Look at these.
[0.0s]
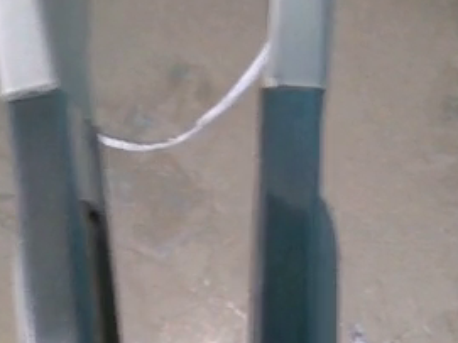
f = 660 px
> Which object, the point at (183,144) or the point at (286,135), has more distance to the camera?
the point at (183,144)
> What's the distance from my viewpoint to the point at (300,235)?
8.0 cm
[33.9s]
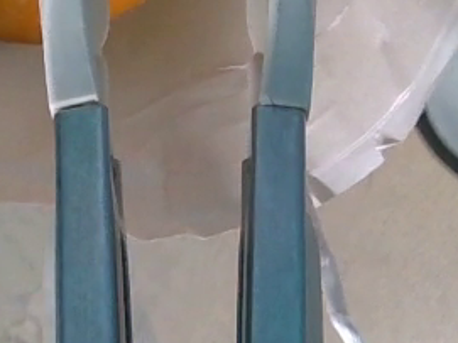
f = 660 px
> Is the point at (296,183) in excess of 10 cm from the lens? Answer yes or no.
no
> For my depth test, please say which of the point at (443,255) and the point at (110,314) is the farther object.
the point at (443,255)
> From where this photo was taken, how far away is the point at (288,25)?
9.1 cm
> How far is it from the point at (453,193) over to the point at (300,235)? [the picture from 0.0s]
19.3 cm
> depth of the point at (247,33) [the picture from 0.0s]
30.7 cm
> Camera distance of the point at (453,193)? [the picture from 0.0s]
25.8 cm
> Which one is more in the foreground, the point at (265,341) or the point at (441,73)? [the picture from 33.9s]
the point at (265,341)
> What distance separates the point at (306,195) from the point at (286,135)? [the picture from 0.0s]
0.8 cm
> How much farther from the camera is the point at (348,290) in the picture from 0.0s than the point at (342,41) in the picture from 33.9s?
5.0 cm
